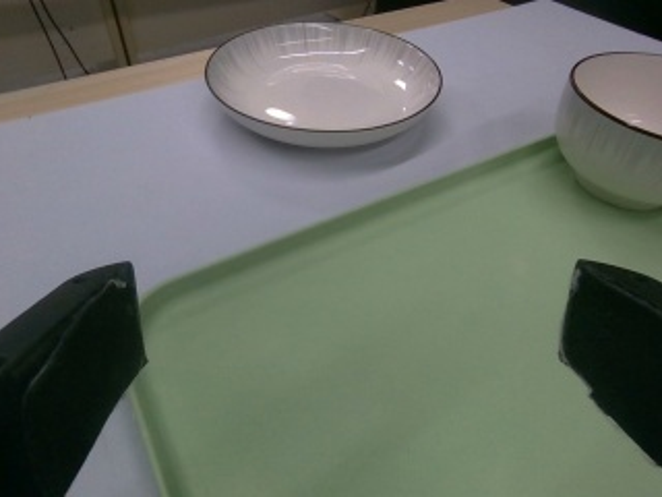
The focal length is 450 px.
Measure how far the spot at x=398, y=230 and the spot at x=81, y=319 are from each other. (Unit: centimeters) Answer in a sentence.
The Euclidean distance from the spot at x=398, y=230 to the spot at x=81, y=319 measures 21.3 cm.

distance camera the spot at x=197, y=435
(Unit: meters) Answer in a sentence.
In camera coordinates, the spot at x=197, y=435 has a depth of 0.176 m.

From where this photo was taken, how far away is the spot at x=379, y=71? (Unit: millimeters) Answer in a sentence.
Relative to the camera, the spot at x=379, y=71 sits at a depth of 387 mm.

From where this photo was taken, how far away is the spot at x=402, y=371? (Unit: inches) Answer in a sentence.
The distance from the camera to the spot at x=402, y=371 is 8.0 in.

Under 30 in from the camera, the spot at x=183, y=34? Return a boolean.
false

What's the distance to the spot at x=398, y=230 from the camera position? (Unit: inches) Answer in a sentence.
Seen from the camera, the spot at x=398, y=230 lies at a depth of 10.4 in.

